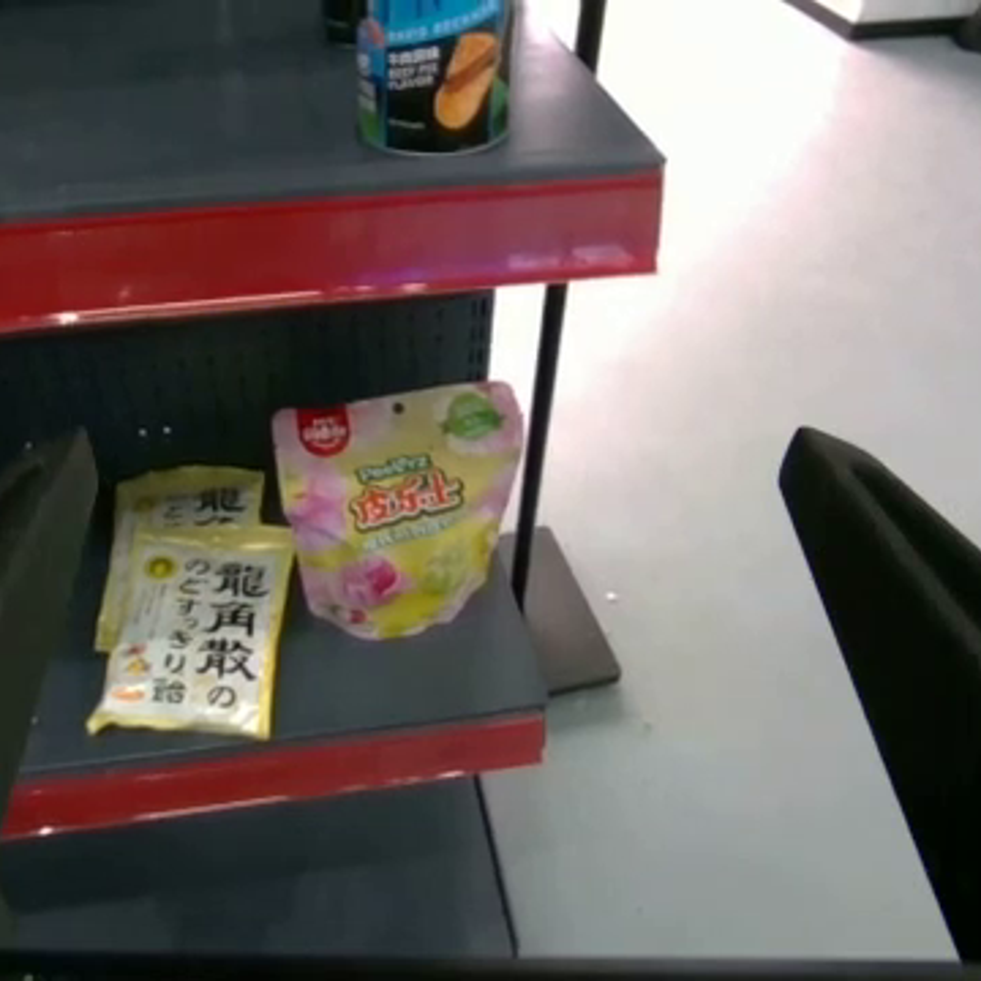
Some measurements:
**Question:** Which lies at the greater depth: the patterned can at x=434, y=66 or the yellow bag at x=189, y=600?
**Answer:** The yellow bag.

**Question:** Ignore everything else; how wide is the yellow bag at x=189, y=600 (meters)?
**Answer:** 0.122 meters.

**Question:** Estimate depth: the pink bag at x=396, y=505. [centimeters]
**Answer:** 64.4 centimeters.

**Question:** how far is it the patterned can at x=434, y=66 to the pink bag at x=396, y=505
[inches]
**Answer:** 13.6 inches.

